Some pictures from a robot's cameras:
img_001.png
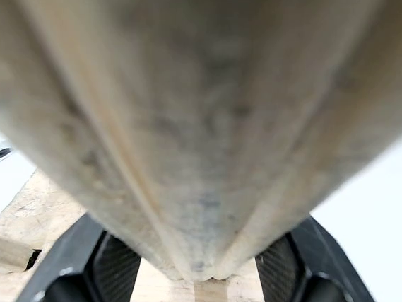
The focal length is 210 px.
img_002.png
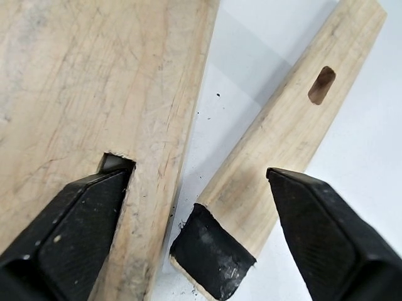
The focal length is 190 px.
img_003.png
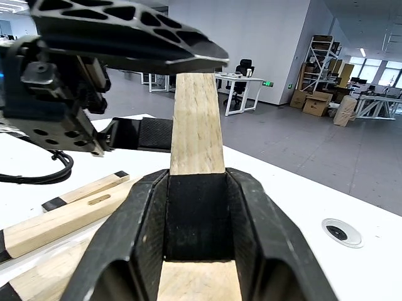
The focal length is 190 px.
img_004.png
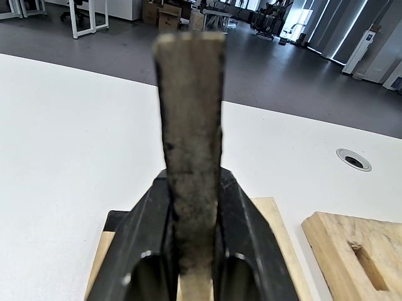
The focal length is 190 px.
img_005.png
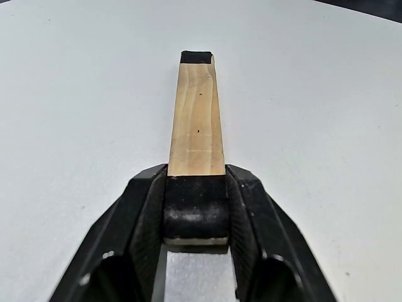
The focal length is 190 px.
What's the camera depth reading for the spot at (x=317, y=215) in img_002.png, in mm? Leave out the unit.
61
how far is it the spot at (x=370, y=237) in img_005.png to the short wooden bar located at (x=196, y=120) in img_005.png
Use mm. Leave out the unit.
108
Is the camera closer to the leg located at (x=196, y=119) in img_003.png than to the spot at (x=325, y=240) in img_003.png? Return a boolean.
True
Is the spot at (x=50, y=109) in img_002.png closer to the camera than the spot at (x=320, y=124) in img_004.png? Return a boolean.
True
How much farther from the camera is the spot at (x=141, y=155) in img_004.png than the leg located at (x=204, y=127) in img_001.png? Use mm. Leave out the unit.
194
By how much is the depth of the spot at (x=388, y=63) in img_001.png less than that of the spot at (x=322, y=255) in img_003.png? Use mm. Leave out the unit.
231
